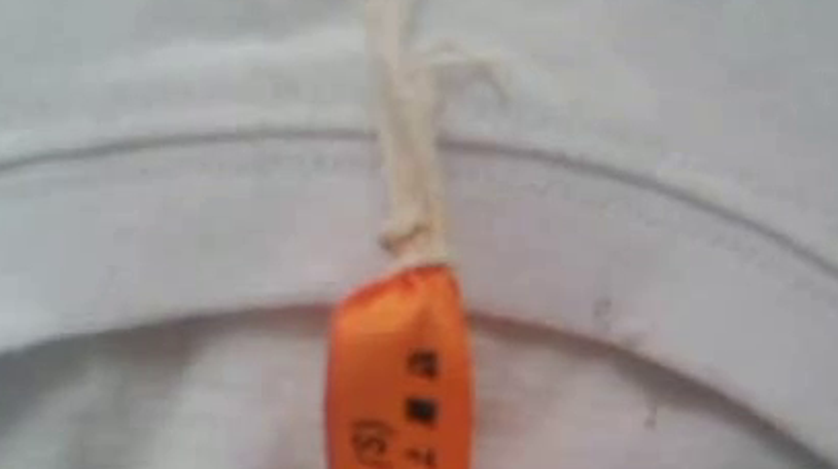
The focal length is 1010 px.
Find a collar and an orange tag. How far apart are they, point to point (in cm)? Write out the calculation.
Collar: pixel (731, 268), depth ≈ 11.4 cm
Orange tag: pixel (408, 451), depth ≈ 10.8 cm
Offset across the image ≈ 4.1 cm
Depth offset = 11.4 − 10.8 = 0.6 cm
Total distance = √(offset across the image² + depth offset²) = √(4.1² + 0.6²) = 4.1 cm
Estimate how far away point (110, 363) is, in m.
0.116
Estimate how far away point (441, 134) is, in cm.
10.9
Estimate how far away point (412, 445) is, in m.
0.108
